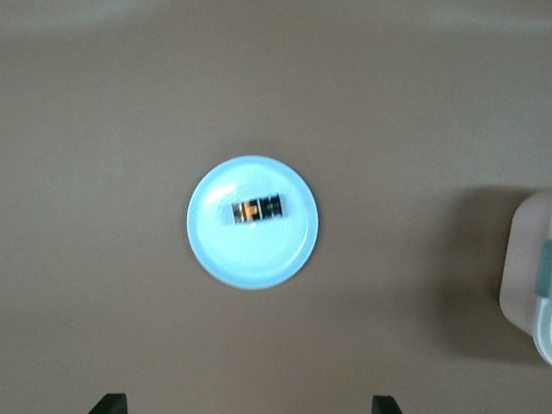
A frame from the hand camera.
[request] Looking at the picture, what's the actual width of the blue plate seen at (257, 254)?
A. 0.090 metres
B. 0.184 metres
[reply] B.
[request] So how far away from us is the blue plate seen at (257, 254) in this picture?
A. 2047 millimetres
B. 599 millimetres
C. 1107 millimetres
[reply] B.
